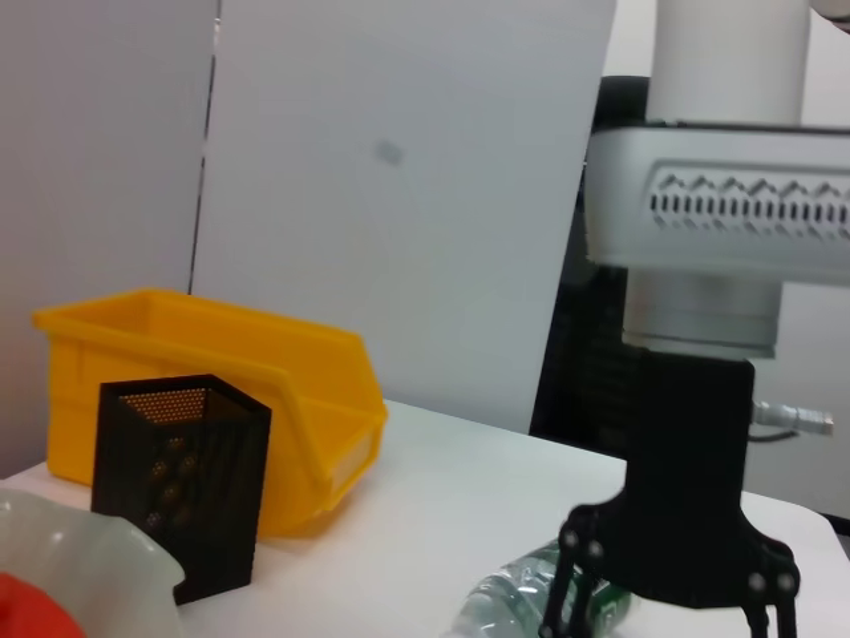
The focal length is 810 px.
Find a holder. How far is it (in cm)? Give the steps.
Location: (181, 484)
Opposite edges: (92, 482), (262, 495)
Span in the image = √((262 − 92)² + (495 − 482)²) = 170 px
Real span ≈ 9.5 cm
Distance from the camera = focal length × real span ÷ span in the image = 810 × 9.5 ÷ 170 = 45.3 cm
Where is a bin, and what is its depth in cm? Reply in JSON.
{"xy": [226, 372], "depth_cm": 50.8}
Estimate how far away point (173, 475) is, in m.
0.425
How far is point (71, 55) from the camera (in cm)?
63.0
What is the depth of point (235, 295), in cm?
90.0
